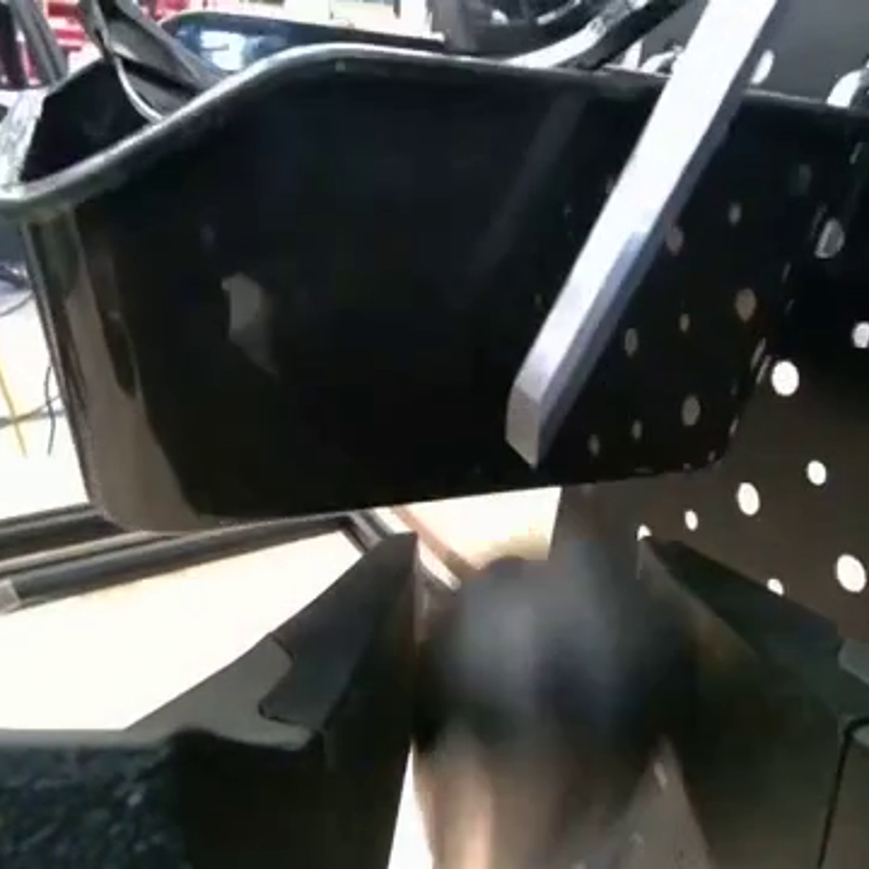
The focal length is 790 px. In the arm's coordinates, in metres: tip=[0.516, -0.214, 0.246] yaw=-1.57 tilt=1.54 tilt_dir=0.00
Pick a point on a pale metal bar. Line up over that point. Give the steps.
Pale metal bar: at (645, 218)
Going straight down, the gripper lands at: (537, 573)
Offset right in the image ≈ 0.004 m
Offset up in the image ≈ -0.011 m (measured in the arm's xy plane; from this camera angle, the point appears above the landing spot)
Image right, in the arm's axes = (cos(yaw), sin(yaw)) = (cos(-1.57), sin(-1.57)) = (0.001, -1.000)
Image up, in the arm's axes = (-sin(yaw), cos(yaw)) = (1.000, 0.001)
Move = offset right * image right + offset up * image up = 0.004 * (0.001, -1.000) + (-0.011) * (1.000, 0.001) = (-0.011, -0.004) m
Target = tip + move = (0.516, -0.214) + (-0.011, -0.004) = (0.505, -0.218) m
Distance to move = sqrt((-0.011)^2 + (-0.004)^2) = 0.012 m
Lined up already (within 0.02 m)? 0.012 < 0.02, so yes
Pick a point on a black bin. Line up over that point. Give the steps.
Black bin: at (329, 290)
Going straight down, the gripper lands at: (537, 573)
Offset right in the image ≈ -0.028 m
Offset up in the image ≈ -0.012 m (measured in the arm's xy plane; from this camera angle, the point appears above the landing spot)
Image right, in the arm's axes = (cos(yaw), sin(yaw)) = (cos(-1.57), sin(-1.57)) = (0.001, -1.000)
Image up, in the arm's axes = (-sin(yaw), cos(yaw)) = (1.000, 0.001)
Move = offset right * image right + offset up * image up = -0.028 * (0.001, -1.000) + (-0.012) * (1.000, 0.001) = (-0.012, 0.028) m
Target = tip + move = (0.516, -0.214) + (-0.012, 0.028) = (0.504, -0.186) m
Distance to move = sqrt((-0.012)^2 + 0.028^2) = 0.030 m
Lined up already (within 0.02 m)? 0.030 >= 0.02, so no
